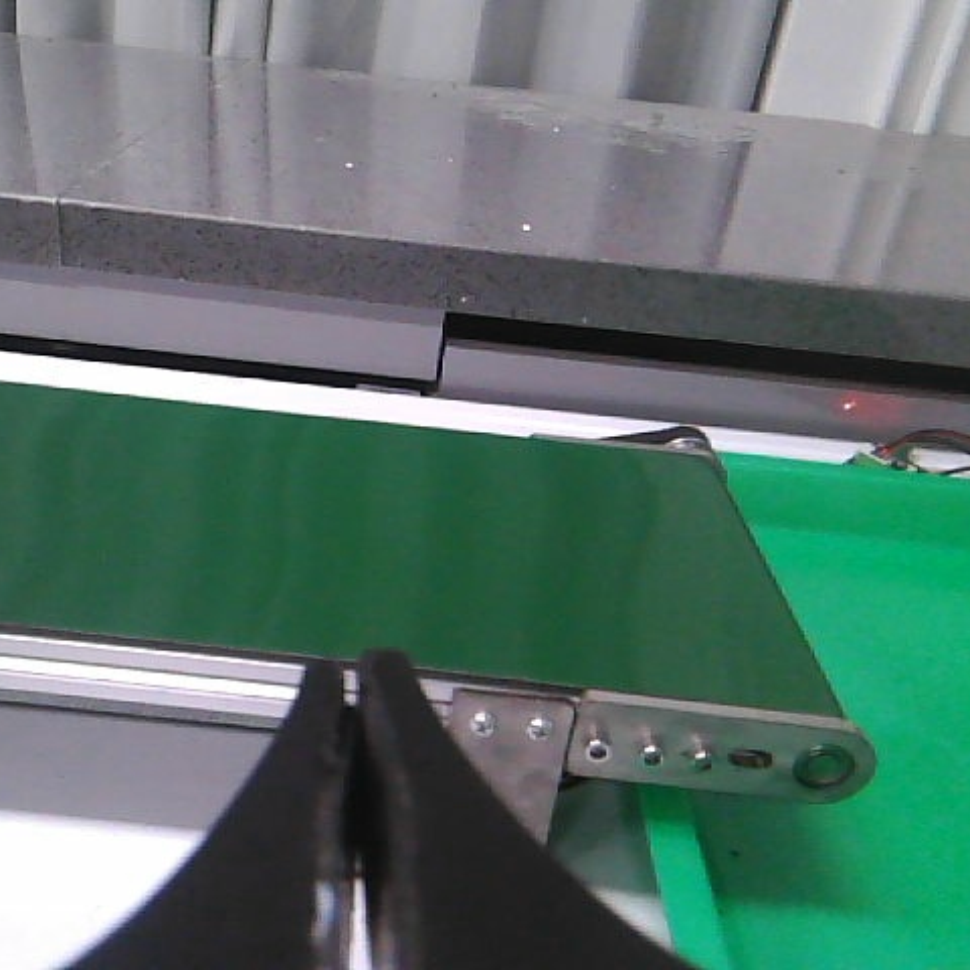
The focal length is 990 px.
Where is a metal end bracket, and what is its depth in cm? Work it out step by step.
Pixel: (680, 750)
Edges: (572, 733), (876, 764)
Span in pixels = sqrt((876 - 572)**2 + (764 - 733)**2) = 306 px
True span ~ 8.2 cm
Distance from the camera = focal length * true span / span in pixels = 990 * 8.2 / 306 = 26.5 cm
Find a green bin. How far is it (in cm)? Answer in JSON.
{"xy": [861, 609], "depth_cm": 44.0}
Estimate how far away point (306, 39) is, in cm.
103.5
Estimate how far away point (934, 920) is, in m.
0.30
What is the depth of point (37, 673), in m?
0.28
